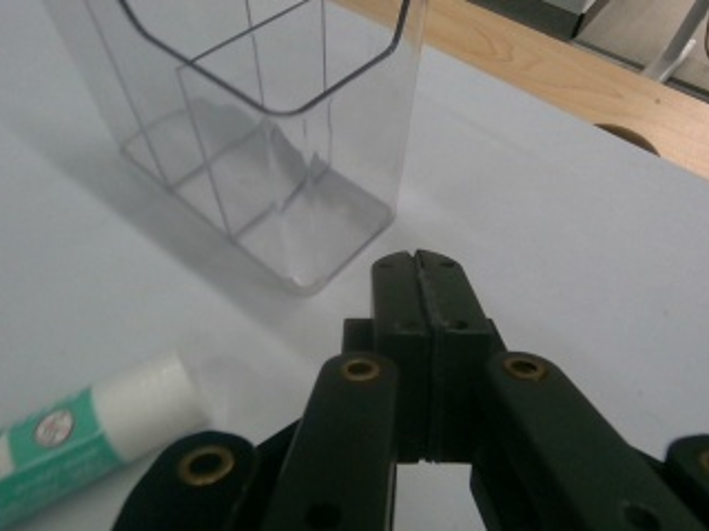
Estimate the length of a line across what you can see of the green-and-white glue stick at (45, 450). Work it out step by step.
Actual span ≈ 2.2 cm
Endpoints: (30, 417), (65, 491)
Apparent span = √((65 − 30)² + (491 − 417)²) = 82 px
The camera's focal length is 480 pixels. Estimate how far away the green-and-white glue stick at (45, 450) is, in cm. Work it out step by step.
Depth = focal length × actual span ÷ apparent span = 480 × 2.2 ÷ 82 = 12.9 cm
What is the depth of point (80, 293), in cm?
18.2
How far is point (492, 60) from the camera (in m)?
0.314
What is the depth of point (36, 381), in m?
0.162
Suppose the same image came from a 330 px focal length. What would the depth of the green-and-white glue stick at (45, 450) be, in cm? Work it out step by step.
Depth = focal length × actual span ÷ apparent span = 330 × 2.2 ÷ 82 = 8.9 cm
